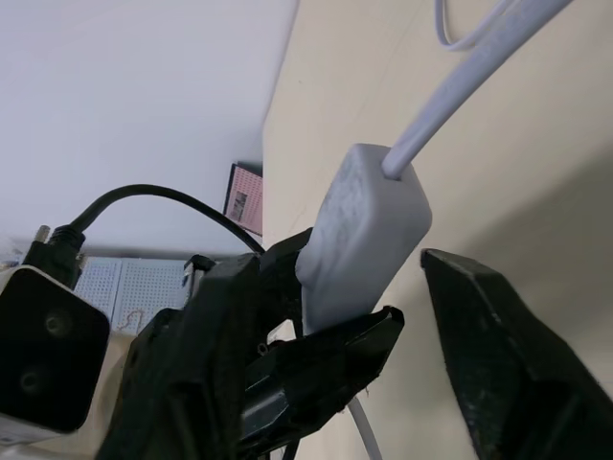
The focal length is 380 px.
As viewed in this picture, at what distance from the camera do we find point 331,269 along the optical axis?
0.285 feet

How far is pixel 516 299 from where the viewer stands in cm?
7.1

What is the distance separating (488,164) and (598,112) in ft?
0.16

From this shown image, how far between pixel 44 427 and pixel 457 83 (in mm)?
134

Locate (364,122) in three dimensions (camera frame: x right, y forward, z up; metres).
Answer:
(0.052, 0.314, 0.089)

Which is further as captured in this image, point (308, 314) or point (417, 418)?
point (417, 418)

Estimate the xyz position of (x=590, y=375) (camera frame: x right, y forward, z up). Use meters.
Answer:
(0.047, 0.061, -0.024)

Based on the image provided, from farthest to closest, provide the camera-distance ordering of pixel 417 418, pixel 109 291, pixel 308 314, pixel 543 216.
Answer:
pixel 109 291
pixel 417 418
pixel 543 216
pixel 308 314

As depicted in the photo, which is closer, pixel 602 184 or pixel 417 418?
pixel 602 184

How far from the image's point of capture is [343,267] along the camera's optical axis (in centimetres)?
8.5

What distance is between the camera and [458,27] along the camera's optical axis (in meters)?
0.20

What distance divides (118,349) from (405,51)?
246 mm

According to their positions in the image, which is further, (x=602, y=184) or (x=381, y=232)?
(x=602, y=184)

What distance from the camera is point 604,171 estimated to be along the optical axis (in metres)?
0.12

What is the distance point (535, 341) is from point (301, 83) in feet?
1.64

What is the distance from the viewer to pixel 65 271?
0.467ft

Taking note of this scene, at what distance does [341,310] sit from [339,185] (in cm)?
3.1

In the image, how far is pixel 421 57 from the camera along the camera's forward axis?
0.24 meters

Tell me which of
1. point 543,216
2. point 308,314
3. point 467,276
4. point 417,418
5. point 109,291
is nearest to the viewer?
point 467,276

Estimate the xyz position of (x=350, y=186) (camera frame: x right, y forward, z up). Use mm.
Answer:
(12, 91, 10)

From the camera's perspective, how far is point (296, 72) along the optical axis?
21.19 inches

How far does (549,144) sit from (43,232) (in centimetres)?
19.7

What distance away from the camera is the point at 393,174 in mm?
85
